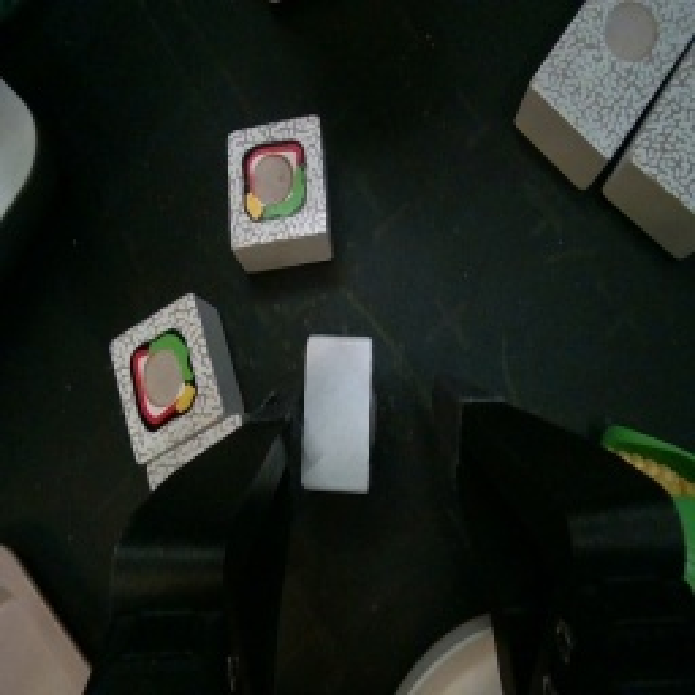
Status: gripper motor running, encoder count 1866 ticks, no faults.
Is pixel [465, 351] less than 0.1 metres from the camera? True or false?
false

Depth estimate for pixel [376, 115], please. In metres, please. A rough figure will do.
0.19

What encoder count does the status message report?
The status message reports an encoder count of 1866 ticks.

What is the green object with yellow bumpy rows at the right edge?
Looks like a toy corn cob

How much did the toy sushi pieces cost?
The photo doesn't show what they cost, so I can't tell.

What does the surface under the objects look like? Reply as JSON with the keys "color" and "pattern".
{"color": "black", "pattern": "mostly plain with faint scuffs"}

